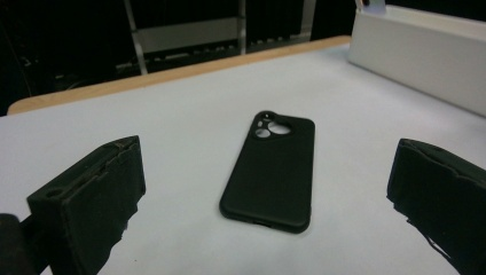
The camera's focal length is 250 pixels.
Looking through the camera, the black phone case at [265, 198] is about 21.9 cm away.
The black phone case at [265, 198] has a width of 7.4 cm.
